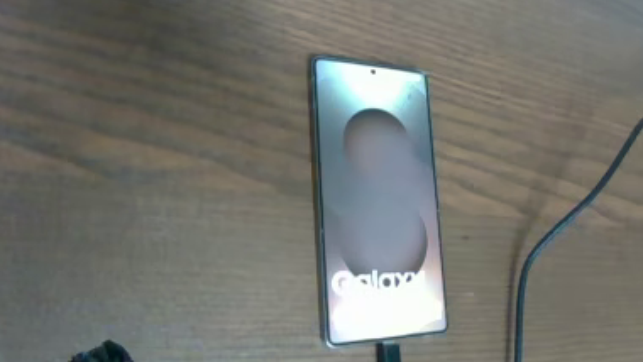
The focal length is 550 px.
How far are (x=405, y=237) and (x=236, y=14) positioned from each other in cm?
15.9

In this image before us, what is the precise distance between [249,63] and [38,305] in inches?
6.14

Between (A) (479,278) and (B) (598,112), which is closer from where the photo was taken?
(A) (479,278)

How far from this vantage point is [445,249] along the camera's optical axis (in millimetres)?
337

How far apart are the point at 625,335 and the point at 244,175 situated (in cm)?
30.7

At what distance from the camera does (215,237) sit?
28.4 centimetres

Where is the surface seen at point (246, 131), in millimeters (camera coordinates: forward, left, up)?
(303, 39, 26)

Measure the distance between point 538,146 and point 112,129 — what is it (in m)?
0.281

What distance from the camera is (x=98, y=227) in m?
0.265

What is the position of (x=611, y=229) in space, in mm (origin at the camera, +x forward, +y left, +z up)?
(403, -227, -38)

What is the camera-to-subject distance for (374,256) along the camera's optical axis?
31.3cm

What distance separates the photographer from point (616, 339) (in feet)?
1.250

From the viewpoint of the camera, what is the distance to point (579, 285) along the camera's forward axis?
14.85 inches

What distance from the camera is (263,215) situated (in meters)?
0.296

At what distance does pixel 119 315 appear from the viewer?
0.854 ft

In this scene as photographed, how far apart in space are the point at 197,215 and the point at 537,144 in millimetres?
247

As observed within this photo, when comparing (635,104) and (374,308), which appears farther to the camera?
(635,104)

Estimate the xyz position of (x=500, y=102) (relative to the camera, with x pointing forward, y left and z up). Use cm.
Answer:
(38.2, -12.8, 5.6)

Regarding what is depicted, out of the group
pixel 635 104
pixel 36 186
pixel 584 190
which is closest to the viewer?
pixel 36 186

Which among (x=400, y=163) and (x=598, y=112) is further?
(x=598, y=112)

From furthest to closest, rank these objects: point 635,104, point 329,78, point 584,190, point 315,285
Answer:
point 635,104, point 584,190, point 329,78, point 315,285

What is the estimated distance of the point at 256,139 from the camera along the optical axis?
0.304 metres

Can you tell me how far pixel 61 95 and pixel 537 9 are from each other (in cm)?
33.9
